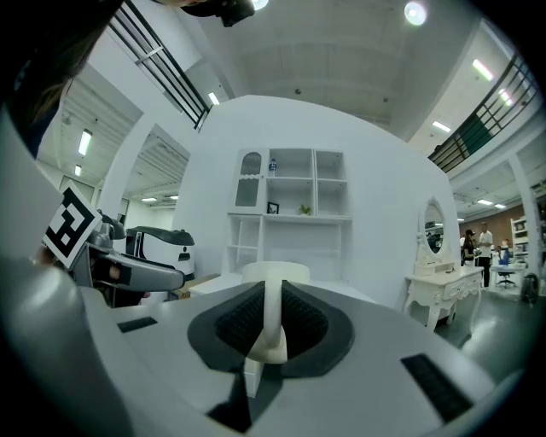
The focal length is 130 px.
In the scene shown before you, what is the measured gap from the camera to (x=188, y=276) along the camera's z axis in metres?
1.06

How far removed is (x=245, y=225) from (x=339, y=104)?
4.18 metres

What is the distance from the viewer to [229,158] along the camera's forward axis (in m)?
1.53

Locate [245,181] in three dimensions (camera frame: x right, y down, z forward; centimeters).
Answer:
(-24.1, -30.6, 105.4)

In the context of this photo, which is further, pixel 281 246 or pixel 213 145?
pixel 213 145

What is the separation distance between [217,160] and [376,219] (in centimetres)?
198.6

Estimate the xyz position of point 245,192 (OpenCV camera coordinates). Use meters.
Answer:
(-0.234, -0.206, 1.031)

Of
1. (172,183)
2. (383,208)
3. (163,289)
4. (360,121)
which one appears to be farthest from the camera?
(172,183)

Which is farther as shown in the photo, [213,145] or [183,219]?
[213,145]

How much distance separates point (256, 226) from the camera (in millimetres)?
1204

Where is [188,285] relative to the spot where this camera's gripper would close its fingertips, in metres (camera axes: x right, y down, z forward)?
(-0.605, 0.432, 0.652)

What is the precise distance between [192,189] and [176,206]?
0.36m

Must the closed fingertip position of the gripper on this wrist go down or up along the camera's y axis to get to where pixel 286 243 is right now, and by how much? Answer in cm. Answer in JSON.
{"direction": "down", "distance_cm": 18.9}

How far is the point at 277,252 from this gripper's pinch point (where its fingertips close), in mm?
1096

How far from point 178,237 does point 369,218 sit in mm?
1779

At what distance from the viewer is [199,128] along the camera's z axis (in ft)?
6.60

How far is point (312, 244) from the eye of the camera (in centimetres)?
114.0

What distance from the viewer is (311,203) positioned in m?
1.03

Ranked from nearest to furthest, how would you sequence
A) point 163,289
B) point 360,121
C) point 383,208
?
point 163,289
point 383,208
point 360,121

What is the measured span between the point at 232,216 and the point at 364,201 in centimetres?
123.4

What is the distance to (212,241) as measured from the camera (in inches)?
51.81

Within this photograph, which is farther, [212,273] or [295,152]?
[212,273]

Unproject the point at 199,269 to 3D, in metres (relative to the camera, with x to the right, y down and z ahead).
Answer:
(-0.834, 0.578, 1.269)

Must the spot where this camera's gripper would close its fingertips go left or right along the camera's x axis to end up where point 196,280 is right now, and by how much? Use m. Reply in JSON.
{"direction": "left", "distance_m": 0.619}

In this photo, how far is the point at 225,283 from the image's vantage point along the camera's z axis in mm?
749

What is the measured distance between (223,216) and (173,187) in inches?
108.22

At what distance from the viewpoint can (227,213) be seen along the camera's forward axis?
3.324ft
